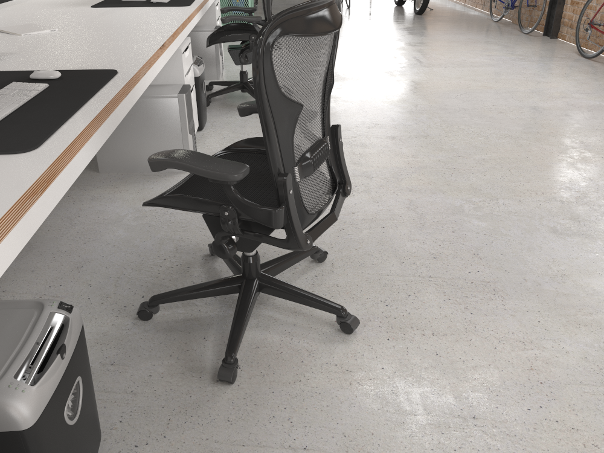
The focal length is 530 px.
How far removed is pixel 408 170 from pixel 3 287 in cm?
211

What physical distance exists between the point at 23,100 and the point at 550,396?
1.81 metres

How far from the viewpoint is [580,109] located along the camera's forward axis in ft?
13.5

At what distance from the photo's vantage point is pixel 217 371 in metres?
1.71

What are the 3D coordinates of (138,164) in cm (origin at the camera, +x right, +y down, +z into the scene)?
(-93, -35, 304)

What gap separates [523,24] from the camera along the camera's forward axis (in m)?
7.46

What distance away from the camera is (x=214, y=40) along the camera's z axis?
13.9 feet

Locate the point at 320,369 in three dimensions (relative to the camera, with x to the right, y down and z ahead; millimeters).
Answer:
(58, 452, 1715)

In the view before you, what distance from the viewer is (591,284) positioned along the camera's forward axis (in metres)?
2.11

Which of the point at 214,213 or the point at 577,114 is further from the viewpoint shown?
the point at 577,114

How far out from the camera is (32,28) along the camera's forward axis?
9.18ft

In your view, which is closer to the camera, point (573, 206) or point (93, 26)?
point (573, 206)

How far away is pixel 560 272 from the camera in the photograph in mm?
2180

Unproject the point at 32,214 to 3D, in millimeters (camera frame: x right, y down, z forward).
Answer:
(-561, -26, 1110)

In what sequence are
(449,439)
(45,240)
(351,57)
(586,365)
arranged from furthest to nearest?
(351,57) → (45,240) → (586,365) → (449,439)

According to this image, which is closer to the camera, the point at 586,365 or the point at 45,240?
the point at 586,365

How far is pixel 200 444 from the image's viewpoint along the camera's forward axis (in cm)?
148

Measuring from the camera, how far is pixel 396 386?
1.65m

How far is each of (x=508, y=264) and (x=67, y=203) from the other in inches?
83.9

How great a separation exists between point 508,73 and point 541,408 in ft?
14.0

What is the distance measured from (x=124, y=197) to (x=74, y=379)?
5.48ft

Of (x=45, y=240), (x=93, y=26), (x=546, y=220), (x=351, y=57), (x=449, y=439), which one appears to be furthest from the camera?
(x=351, y=57)

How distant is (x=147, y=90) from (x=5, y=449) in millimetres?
2225
